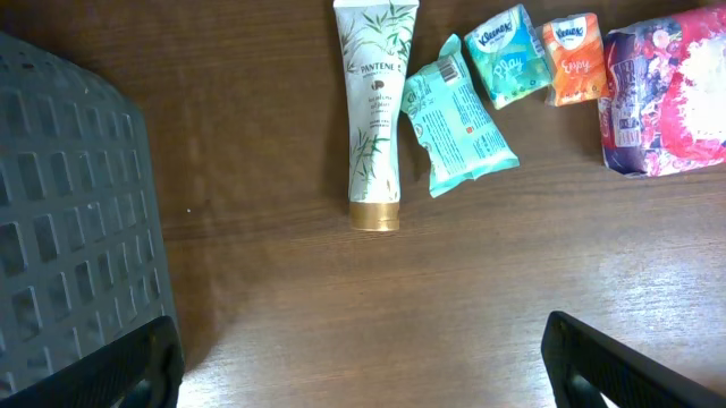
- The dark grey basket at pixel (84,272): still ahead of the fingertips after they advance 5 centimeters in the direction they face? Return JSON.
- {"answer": true}
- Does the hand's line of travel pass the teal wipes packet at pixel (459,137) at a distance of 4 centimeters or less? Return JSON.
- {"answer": false}
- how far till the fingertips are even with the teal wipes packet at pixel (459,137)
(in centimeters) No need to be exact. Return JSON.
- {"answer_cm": 25}
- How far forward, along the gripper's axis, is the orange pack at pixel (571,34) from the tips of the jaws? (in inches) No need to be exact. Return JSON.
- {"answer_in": 11}
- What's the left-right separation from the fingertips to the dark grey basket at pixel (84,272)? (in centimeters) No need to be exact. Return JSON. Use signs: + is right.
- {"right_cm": -19}
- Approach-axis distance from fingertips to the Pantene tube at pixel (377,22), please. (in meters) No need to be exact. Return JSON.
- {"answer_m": 0.30}
